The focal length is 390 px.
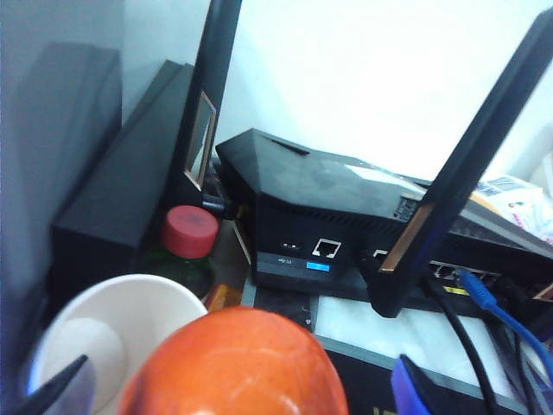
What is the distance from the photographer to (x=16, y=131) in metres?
0.16

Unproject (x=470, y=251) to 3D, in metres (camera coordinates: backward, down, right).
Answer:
(-0.278, 0.032, 0.133)

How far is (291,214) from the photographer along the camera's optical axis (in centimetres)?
23.0

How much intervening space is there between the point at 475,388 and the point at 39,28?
0.930 feet

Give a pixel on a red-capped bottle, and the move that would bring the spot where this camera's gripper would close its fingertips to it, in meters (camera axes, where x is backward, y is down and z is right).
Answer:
(191,234), offset (-0.111, -0.022, -0.039)

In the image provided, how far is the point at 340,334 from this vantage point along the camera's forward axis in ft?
0.75

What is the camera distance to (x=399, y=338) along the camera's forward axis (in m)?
0.24

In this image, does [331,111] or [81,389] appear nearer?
[81,389]

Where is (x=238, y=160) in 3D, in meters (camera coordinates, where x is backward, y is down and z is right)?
(-0.294, -0.034, -0.033)

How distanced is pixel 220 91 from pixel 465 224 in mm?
207

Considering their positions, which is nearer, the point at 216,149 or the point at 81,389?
the point at 81,389

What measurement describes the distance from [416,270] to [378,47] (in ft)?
1.05

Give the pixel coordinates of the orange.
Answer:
[238, 358]

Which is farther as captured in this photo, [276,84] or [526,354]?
[276,84]

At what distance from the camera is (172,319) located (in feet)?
0.60

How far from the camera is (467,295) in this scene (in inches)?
11.57

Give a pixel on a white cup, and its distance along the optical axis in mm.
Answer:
[96,338], 162 mm

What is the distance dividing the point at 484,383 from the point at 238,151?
22.5 cm

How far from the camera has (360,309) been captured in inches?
9.75

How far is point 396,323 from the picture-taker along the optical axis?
0.24 metres

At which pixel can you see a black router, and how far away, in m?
(346, 217), 0.240 m
